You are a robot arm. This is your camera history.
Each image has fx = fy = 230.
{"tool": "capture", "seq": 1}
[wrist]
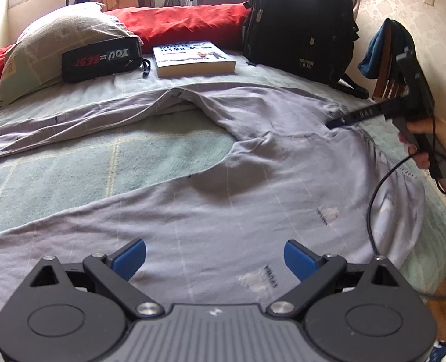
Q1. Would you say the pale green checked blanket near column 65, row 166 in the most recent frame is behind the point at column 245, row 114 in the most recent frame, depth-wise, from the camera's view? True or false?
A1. false

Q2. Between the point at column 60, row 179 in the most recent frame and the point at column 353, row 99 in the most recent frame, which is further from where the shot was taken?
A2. the point at column 353, row 99 in the most recent frame

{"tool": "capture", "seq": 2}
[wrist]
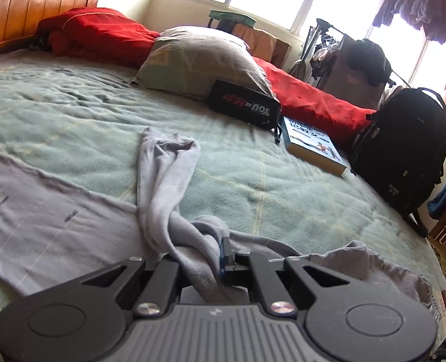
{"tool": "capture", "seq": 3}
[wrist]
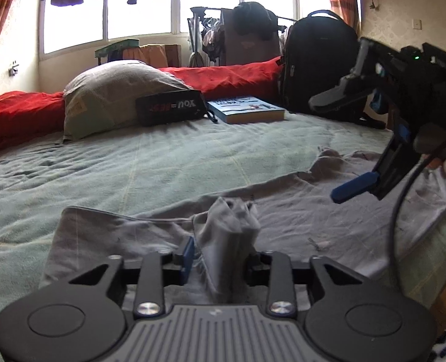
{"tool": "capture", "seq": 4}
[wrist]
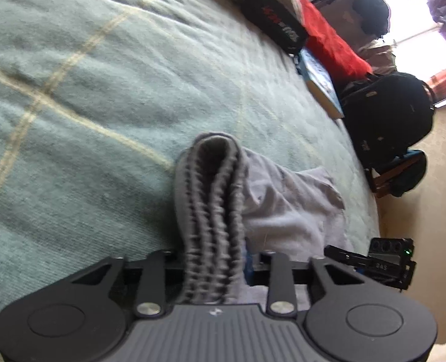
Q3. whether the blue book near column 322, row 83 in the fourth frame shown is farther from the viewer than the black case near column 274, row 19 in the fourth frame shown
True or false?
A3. true

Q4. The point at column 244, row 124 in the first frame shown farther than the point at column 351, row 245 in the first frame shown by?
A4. 11.0 cm

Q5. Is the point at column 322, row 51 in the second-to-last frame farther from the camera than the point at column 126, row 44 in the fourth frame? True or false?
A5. true

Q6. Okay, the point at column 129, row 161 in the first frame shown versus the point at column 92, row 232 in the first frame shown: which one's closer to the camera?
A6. the point at column 92, row 232 in the first frame shown

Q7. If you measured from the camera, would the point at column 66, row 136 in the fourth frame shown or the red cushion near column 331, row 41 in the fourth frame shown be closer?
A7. the point at column 66, row 136 in the fourth frame shown

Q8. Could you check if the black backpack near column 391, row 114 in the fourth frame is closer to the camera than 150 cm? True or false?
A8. true

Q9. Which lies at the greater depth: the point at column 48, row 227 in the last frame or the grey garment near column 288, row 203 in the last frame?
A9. the grey garment near column 288, row 203 in the last frame

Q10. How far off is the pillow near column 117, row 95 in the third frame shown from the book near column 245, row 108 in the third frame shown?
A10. 39.0 cm

